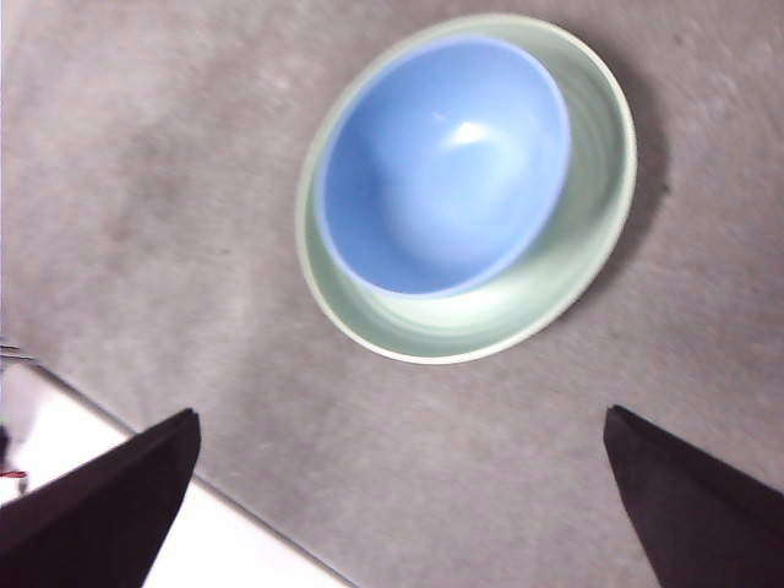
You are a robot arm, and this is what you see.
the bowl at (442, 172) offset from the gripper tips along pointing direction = 23.3cm
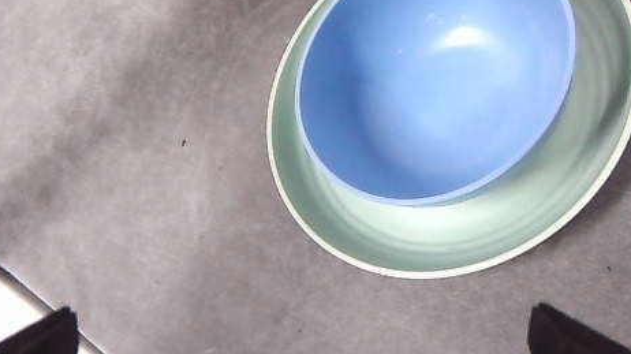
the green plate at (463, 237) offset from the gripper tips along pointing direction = 17.6cm
